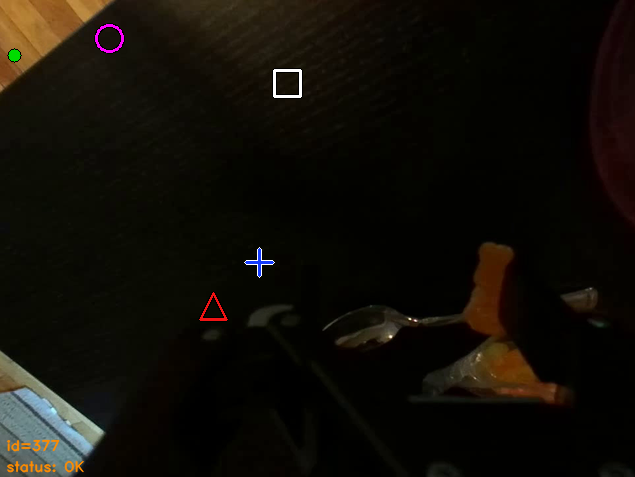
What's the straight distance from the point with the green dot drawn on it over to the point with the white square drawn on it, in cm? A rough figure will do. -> 113
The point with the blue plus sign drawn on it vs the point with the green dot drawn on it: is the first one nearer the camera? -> yes
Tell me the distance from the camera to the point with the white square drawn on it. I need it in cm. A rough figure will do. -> 22
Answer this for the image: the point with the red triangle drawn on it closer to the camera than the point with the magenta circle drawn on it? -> no
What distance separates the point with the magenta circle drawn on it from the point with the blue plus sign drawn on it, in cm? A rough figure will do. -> 14
